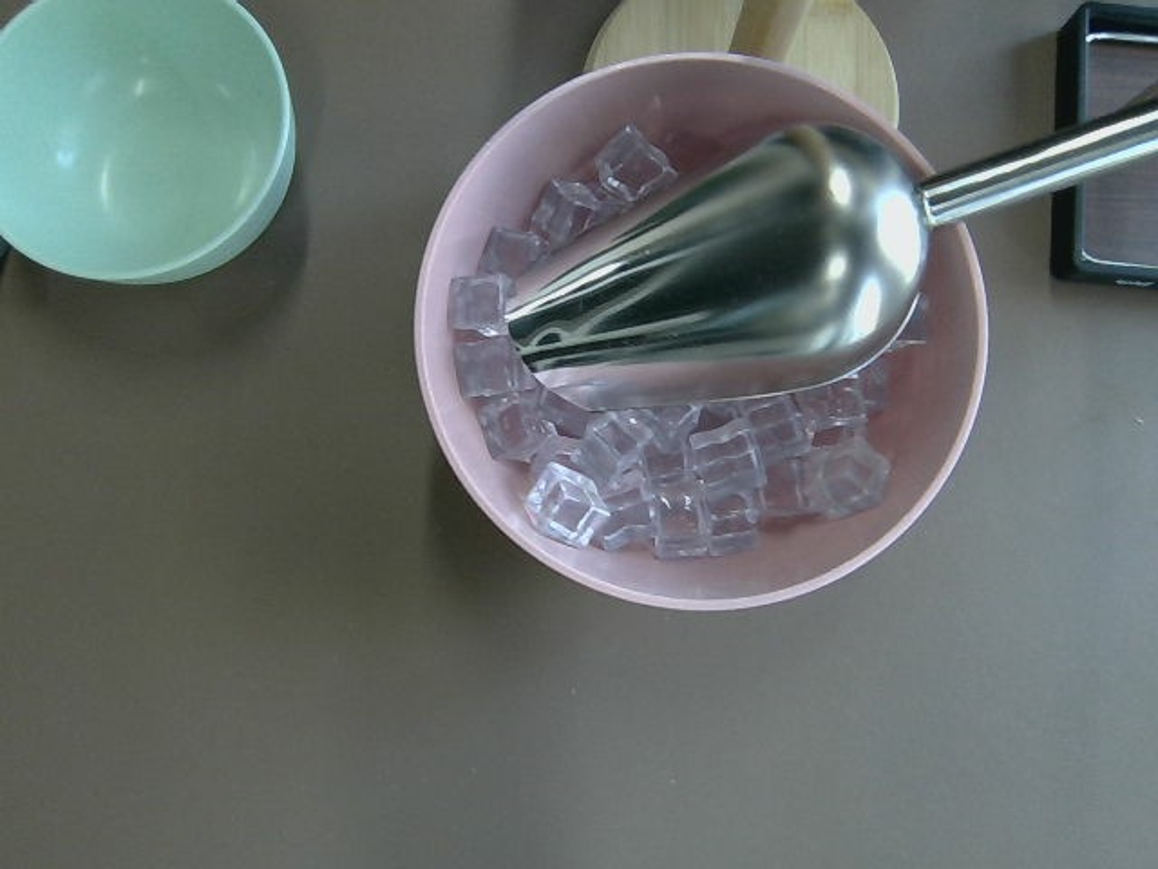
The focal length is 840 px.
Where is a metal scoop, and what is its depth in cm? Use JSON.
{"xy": [766, 281], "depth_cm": 28.3}
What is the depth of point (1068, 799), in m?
0.364
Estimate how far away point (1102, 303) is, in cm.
39.3
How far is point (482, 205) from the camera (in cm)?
31.5
